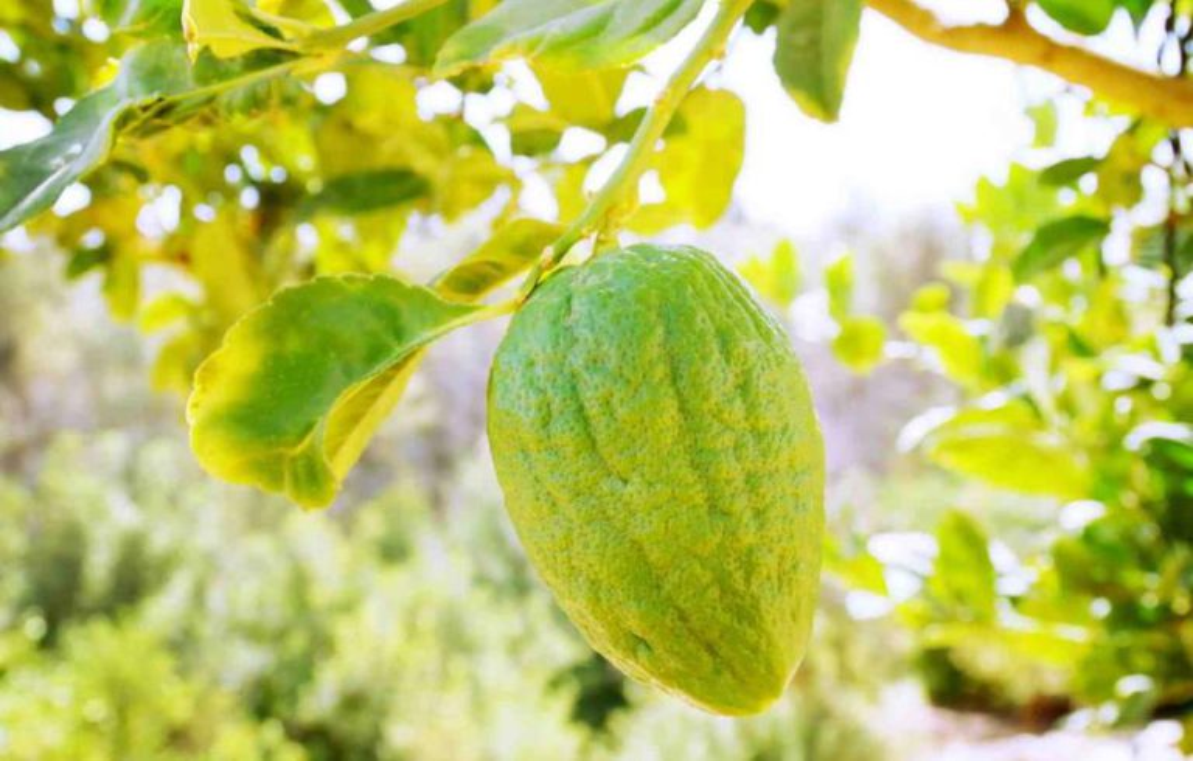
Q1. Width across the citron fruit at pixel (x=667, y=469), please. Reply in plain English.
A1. Around 84 mm, I'd say.

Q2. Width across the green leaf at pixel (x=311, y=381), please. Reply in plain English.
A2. Around 46 mm, I'd say.

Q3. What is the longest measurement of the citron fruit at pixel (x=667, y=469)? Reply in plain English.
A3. Approximately 126 mm.

